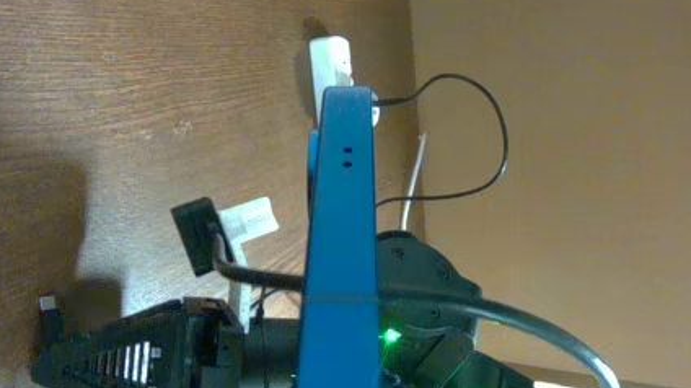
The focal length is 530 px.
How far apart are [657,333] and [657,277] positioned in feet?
0.335

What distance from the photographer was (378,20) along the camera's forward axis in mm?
791

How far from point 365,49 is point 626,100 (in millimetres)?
419

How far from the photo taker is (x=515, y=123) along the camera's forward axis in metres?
0.905

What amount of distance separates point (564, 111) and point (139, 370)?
0.784 metres

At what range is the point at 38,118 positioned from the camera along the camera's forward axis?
0.296 meters

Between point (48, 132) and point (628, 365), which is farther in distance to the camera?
point (628, 365)

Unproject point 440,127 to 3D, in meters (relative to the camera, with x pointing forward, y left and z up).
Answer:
(0.974, -0.175, 0.120)

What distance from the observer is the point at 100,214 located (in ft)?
1.087

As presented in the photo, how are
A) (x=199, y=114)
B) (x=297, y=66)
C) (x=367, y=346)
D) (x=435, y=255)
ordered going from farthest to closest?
(x=297, y=66) → (x=199, y=114) → (x=435, y=255) → (x=367, y=346)

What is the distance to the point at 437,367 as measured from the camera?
0.275m

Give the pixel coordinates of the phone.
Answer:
(338,235)

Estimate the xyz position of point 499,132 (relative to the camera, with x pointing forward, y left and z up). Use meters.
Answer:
(0.923, -0.268, 0.106)

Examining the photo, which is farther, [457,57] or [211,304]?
[457,57]

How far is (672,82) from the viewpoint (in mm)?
786

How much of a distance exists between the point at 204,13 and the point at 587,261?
75.4 centimetres

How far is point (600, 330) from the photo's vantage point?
916mm

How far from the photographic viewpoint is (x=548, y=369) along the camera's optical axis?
98.1 centimetres
